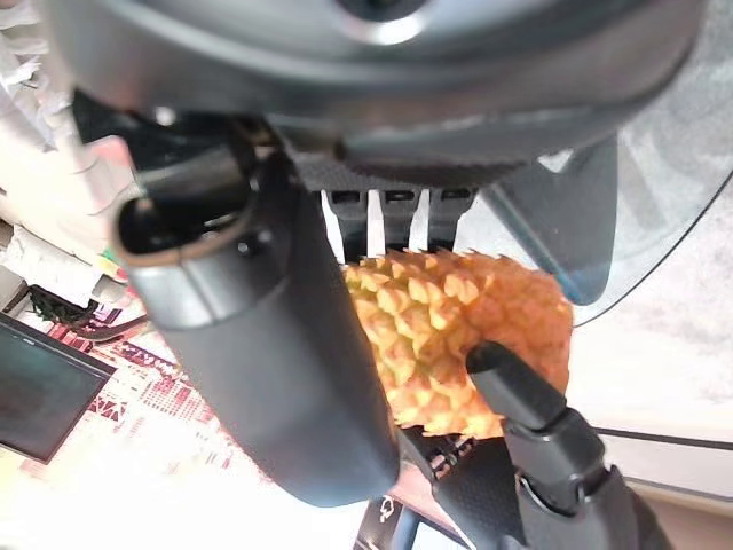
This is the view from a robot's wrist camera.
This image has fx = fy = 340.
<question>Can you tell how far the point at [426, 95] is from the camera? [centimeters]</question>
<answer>4.7 centimetres</answer>
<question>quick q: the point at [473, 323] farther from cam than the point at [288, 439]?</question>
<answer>yes</answer>
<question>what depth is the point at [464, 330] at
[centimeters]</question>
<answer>14.4 centimetres</answer>
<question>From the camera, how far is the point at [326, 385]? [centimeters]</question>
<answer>6.9 centimetres</answer>
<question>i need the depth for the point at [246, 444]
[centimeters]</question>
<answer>7.2 centimetres</answer>
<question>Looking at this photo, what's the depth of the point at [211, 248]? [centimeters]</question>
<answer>5.2 centimetres</answer>
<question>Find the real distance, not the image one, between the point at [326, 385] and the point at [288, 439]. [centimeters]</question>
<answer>1.4 centimetres</answer>
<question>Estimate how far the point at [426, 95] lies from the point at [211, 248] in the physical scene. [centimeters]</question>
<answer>3.8 centimetres</answer>
